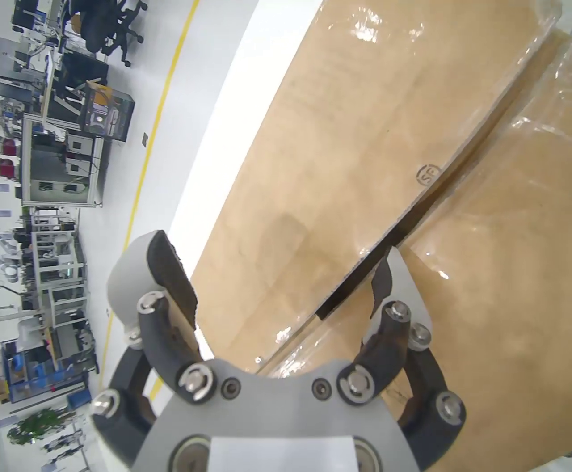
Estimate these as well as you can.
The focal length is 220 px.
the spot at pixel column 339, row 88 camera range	4.8 inches.
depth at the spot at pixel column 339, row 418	2.1 inches.
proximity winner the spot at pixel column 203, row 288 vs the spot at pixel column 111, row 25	The spot at pixel column 203, row 288.
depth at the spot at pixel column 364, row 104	4.5 inches.
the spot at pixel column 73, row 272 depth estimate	143.4 inches.
